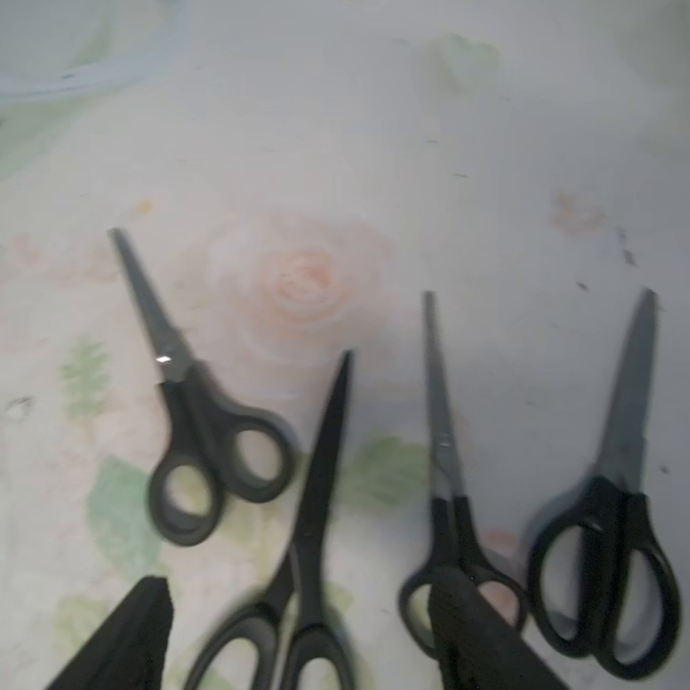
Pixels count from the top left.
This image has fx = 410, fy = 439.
[request] How far forward along the gripper's axis does the scissors at pixel [208, 420] sit relative to the gripper's fingertips? Round it.
[reply] 9 cm
[request] How much left-right adjustment before the fingers are lined up with the scissors at pixel [208, 420]? Round it.
[reply] 4 cm left
